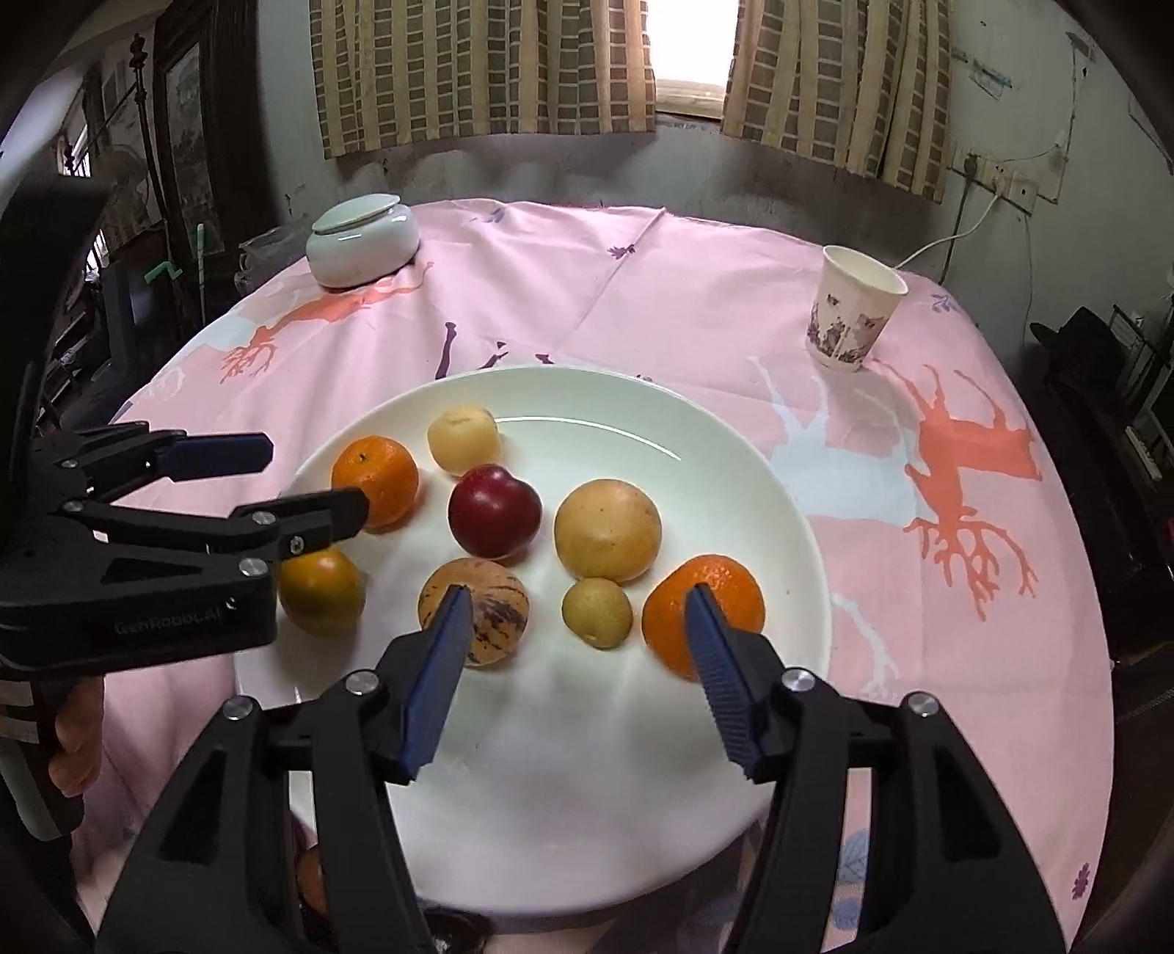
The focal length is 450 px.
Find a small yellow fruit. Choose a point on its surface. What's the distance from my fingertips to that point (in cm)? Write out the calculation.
Where the fingertips would meet: at (585, 603), depth ~ 12.9 cm
Small yellow fruit: at (597, 613), depth ~ 16.2 cm
Forward = object depth - fingertip depth = 16.2 - 12.9 = 3.3 cm
Right of the fingertips ~ 0.5 cm
Down from the fingertips ~ 1.3 cm
Total distance = sqrt(forward**2 + right**2 + down**2) = sqrt(3.3**2 + 0.5**2 + 1.3**2) = 3.6 cm
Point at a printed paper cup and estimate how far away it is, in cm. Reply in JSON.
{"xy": [855, 308], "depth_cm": 26.0}
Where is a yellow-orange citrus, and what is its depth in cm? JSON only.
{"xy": [322, 591], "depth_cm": 15.1}
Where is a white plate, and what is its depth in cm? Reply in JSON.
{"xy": [734, 470], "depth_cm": 20.9}
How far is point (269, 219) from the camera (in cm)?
112.4
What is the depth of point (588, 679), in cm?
16.6
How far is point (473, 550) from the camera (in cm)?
18.6
